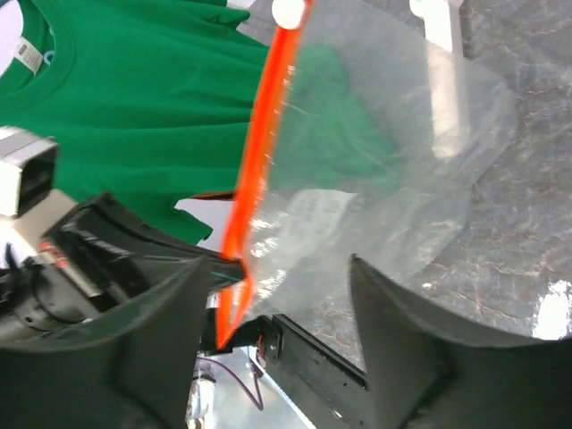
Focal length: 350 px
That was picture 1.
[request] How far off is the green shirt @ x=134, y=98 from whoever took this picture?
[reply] The green shirt @ x=134, y=98 sits 473 mm from the camera.
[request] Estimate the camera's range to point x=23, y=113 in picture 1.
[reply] From where the picture was taken, point x=23, y=113 in picture 1 is about 426 mm away.
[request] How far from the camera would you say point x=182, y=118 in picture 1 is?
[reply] The depth at point x=182, y=118 in picture 1 is 487 mm.
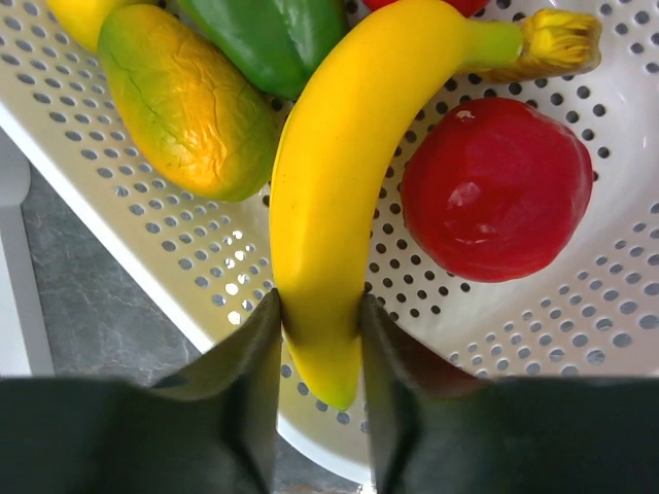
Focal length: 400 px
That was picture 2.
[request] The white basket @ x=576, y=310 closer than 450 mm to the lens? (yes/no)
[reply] yes
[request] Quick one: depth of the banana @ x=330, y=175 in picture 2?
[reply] From where the picture was taken, the banana @ x=330, y=175 in picture 2 is about 115 mm away.
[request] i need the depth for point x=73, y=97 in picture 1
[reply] The camera is separated from point x=73, y=97 in picture 1 by 445 mm.
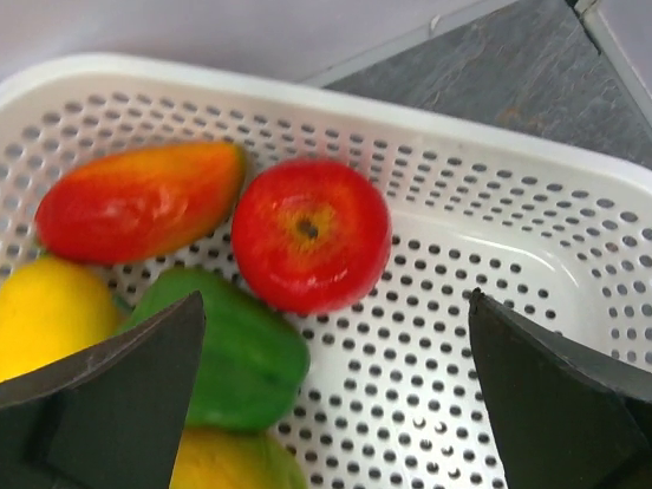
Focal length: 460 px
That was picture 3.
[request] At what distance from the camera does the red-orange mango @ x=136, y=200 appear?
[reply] From where the picture was taken, the red-orange mango @ x=136, y=200 is about 228 mm away.
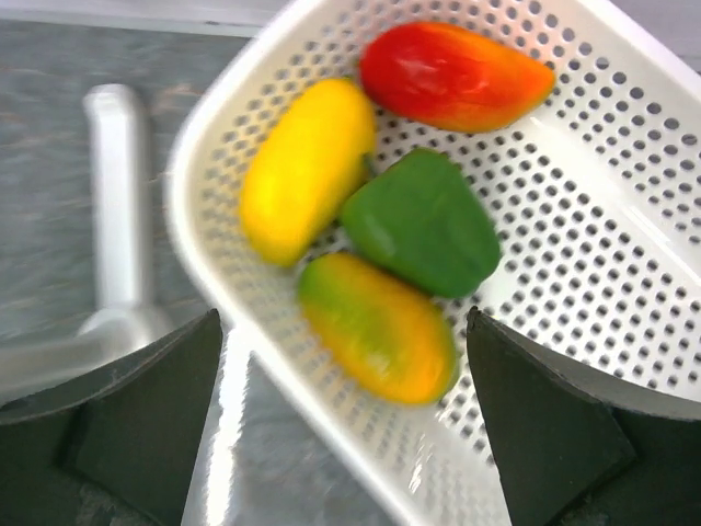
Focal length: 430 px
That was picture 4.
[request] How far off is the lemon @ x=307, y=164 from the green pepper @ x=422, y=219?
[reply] The straight-line distance between the green pepper @ x=422, y=219 and the lemon @ x=307, y=164 is 74 mm.
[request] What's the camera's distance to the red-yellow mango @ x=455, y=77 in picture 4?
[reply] The distance from the camera to the red-yellow mango @ x=455, y=77 in picture 4 is 243 mm.
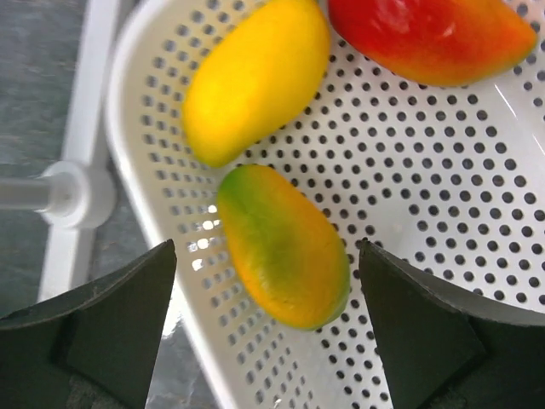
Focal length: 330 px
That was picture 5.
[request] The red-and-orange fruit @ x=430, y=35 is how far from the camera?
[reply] From where the picture was taken, the red-and-orange fruit @ x=430, y=35 is about 175 mm away.
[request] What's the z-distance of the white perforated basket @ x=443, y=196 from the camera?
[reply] The photo places the white perforated basket @ x=443, y=196 at a depth of 223 mm.
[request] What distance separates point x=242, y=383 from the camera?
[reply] The depth of point x=242, y=383 is 180 mm.
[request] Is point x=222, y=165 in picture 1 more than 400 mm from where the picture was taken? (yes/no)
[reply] yes
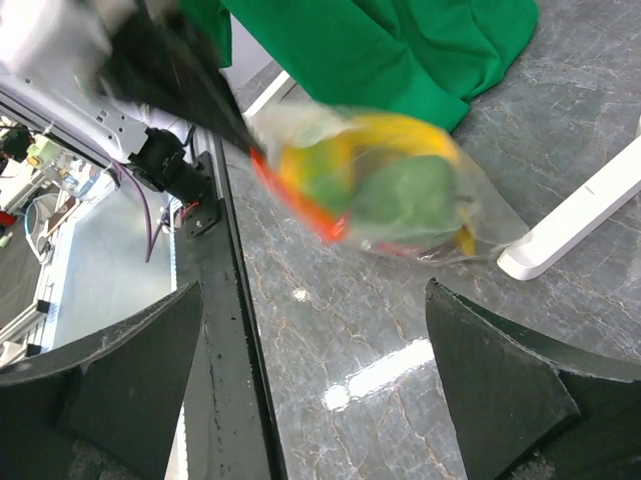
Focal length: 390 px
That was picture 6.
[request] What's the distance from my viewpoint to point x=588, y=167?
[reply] The distance between the lens and point x=588, y=167 is 360 mm.
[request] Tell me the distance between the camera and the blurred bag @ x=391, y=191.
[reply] The depth at the blurred bag @ x=391, y=191 is 294 mm.
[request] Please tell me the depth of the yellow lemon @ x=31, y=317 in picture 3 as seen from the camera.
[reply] From where the picture was taken, the yellow lemon @ x=31, y=317 in picture 3 is about 224 mm away.
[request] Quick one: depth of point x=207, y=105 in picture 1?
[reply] The distance between the lens and point x=207, y=105 in picture 1 is 509 mm.
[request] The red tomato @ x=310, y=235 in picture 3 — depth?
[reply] The camera is separated from the red tomato @ x=310, y=235 in picture 3 by 209 mm.
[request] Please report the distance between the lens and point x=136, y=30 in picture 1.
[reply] Seen from the camera, point x=136, y=30 in picture 1 lies at a depth of 489 mm.
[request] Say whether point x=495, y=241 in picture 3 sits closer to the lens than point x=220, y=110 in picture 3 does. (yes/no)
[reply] no
